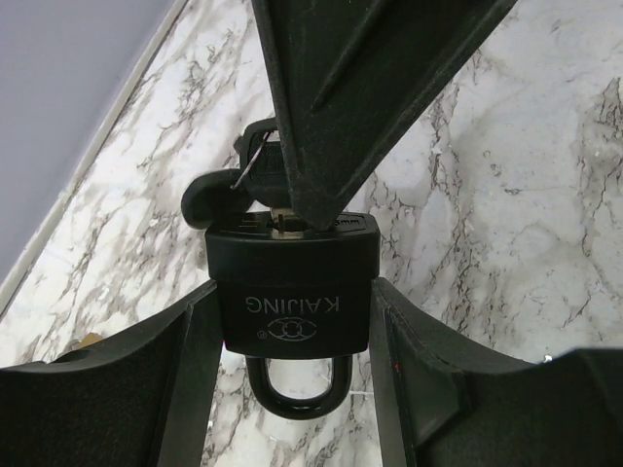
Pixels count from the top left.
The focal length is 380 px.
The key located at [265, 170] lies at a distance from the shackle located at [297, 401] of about 9.4 cm.
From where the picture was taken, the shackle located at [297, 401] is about 15.5 cm away.
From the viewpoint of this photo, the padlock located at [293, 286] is 12.2 cm away.
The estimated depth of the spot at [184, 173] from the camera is 39.8 cm.
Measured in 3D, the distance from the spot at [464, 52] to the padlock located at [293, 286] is 7.9 cm.
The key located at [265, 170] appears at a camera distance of 12.4 cm.
